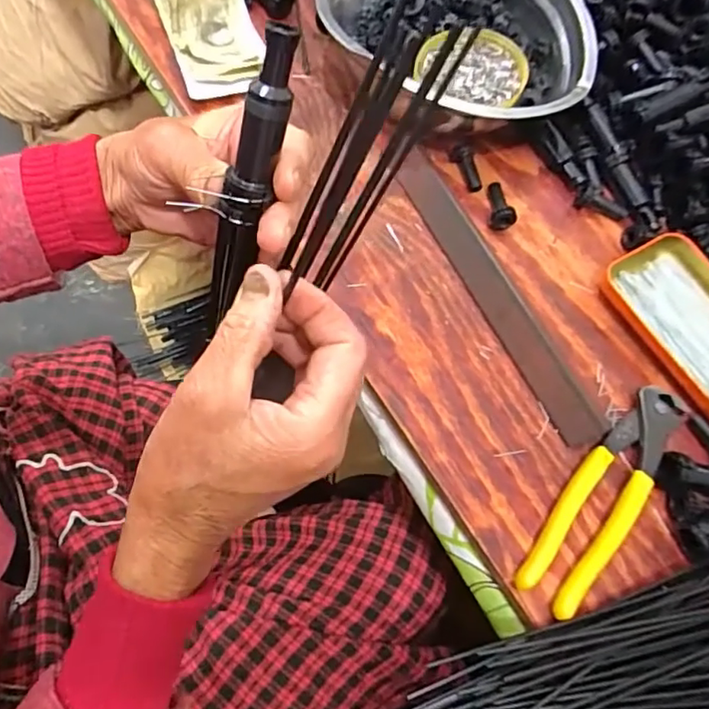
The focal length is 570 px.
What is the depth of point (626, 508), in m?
0.35
